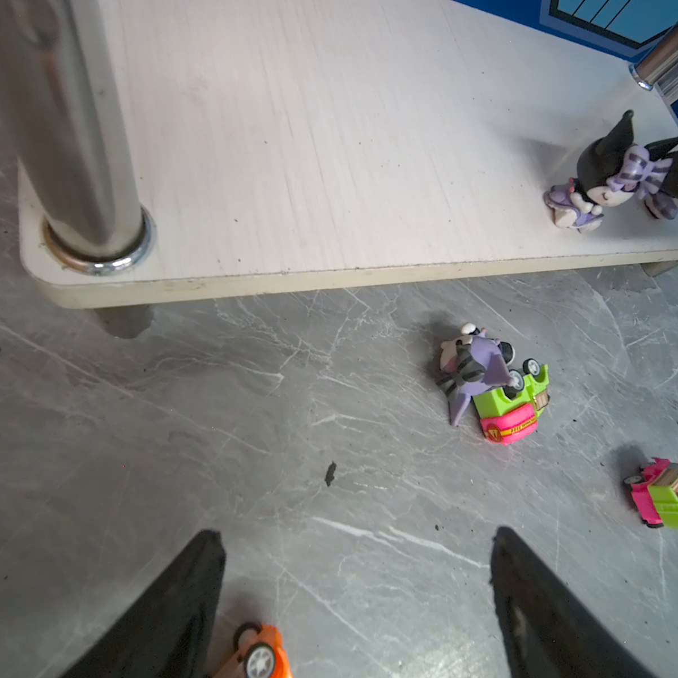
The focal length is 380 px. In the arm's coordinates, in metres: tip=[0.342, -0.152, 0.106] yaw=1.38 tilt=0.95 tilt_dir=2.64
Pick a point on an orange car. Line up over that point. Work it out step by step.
Orange car: at (266, 655)
Spot straight below the gripper: (272, 537)
Offset right in the image: about -0.005 m
Offset up in the image: about -0.034 m
Image right, in the arm's axes = (cos(yaw), sin(yaw)) = (cos(1.38), sin(1.38)) = (0.190, 0.982)
Image up, in the arm's axes = (-sin(yaw), cos(yaw)) = (-0.982, 0.190)
Move = offset right * image right + offset up * image up = -0.005 * (0.190, 0.982) + (-0.034) * (-0.982, 0.190) = (0.032, -0.011) m
Target = tip + move = (0.342, -0.152) + (0.032, -0.011) = (0.374, -0.163) m
Distance to move = sqrt(0.032^2 + (-0.011)^2) = 0.034 m
Lined up already (within 0.02 m)? 0.034 >= 0.02, so no
